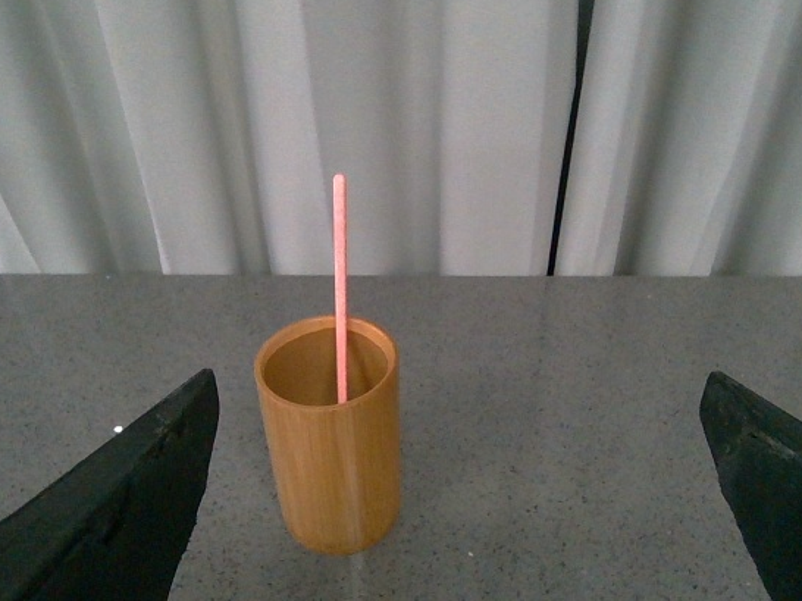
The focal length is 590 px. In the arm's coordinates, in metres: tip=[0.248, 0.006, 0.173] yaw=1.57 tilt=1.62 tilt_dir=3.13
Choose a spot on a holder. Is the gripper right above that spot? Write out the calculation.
Holder: at (329, 460)
Where the gripper would land: below the picture
Offset right in the picture ≈ -0.051 m
Offset up in the picture ≈ 0.153 m
Picture right, in the arm's axes = (cos(yaw), sin(yaw)) = (cos(1.57), sin(1.57)) = (0.001, 1.000)
Picture up, in the arm's axes = (-sin(yaw), cos(yaw)) = (-1.000, 0.001)
Move = offset right * picture right + offset up * picture up = -0.051 * (0.001, 1.000) + 0.153 * (-1.000, 0.001) = (-0.153, -0.051) m
New position = tip + move = (0.248, 0.006) + (-0.153, -0.051) = (0.095, -0.045) m
Distance to move = sqrt((-0.153)^2 + (-0.051)^2) = 0.161 m
Lined up (within 0.02 m)? 0.161 >= 0.02, so no
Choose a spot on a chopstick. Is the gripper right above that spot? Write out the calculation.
Chopstick: at (338, 284)
Where the gripper would land: below the picture
Offset right in the picture ≈ -0.048 m
Offset up in the picture ≈ 0.230 m
Picture right, in the arm's axes = (cos(yaw), sin(yaw)) = (cos(1.57), sin(1.57)) = (0.001, 1.000)
Picture up, in the arm's axes = (-sin(yaw), cos(yaw)) = (-1.000, 0.001)
Move = offset right * picture right + offset up * picture up = -0.048 * (0.001, 1.000) + 0.230 * (-1.000, 0.001) = (-0.230, -0.048) m
New position = tip + move = (0.248, 0.006) + (-0.230, -0.048) = (0.018, -0.042) m
Distance to move = sqrt((-0.230)^2 + (-0.048)^2) = 0.235 m
Lined up (within 0.02 m)? 0.235 >= 0.02, so no
